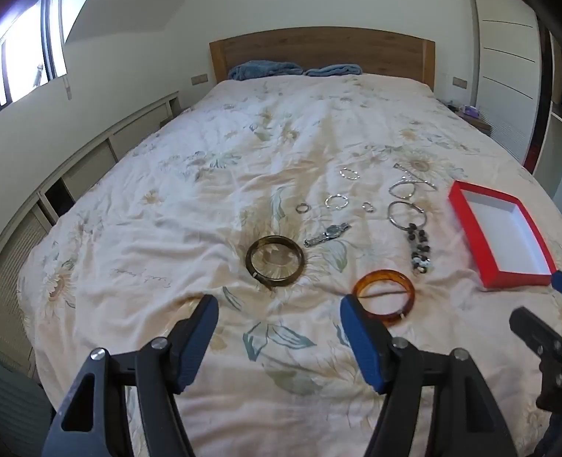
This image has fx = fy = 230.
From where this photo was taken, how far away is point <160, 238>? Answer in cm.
Roughly 33.1 cm from the viewpoint.

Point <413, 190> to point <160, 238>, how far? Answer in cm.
approx 45.2 cm

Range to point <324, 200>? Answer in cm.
That's 37.8 cm.

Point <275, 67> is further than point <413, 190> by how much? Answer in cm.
My estimate is 89.0 cm.

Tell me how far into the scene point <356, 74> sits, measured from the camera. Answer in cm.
Looks like 116.9 cm.

